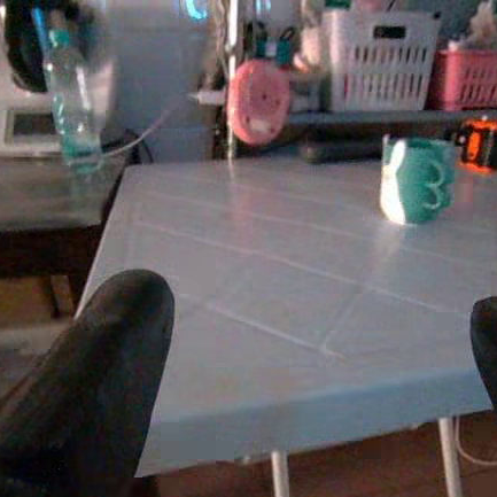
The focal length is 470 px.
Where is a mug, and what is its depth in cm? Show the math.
Position in the image: (418, 177)
Edge pixels: (382, 179), (451, 183)
Size in pixels = sqrt((451 - 382)^2 + (183 - 179)^2) = 69 px
Real size: about 7.7 cm
Distance from the camera = focal length * real size / size in pixels = 470 * 7.7 / 69 = 52.4 cm
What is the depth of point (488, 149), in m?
0.82
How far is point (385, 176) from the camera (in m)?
0.55
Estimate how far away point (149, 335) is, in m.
0.09
